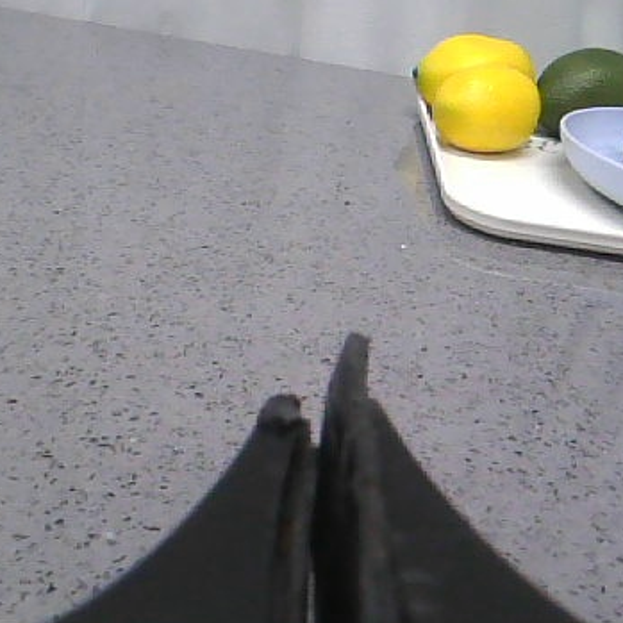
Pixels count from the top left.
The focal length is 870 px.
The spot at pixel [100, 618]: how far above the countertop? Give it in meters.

0.103 metres.

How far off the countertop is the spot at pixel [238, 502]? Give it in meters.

0.095 metres.

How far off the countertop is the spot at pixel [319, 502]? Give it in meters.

0.082 metres.

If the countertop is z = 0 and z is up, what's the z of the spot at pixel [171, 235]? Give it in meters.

0.000 metres.

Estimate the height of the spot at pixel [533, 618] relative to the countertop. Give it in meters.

0.104 metres.

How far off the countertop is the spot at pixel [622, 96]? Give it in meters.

0.041 metres.

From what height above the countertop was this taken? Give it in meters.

0.156 metres.

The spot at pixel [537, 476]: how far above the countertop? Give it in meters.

0.000 metres.

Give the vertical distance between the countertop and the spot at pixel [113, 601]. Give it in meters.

0.101 metres.

